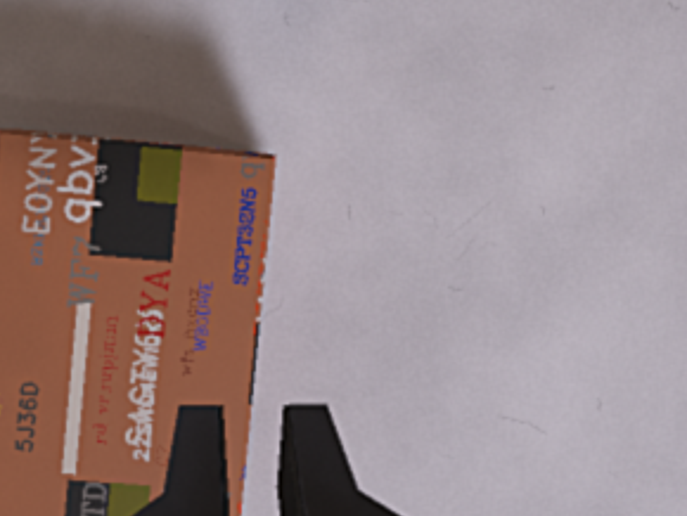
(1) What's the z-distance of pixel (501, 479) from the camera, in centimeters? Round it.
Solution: Pixel (501, 479) sits about 22 centimeters away.
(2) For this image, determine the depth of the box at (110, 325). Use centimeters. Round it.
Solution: Roughly 18 centimeters.
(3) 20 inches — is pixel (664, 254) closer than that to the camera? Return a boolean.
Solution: True
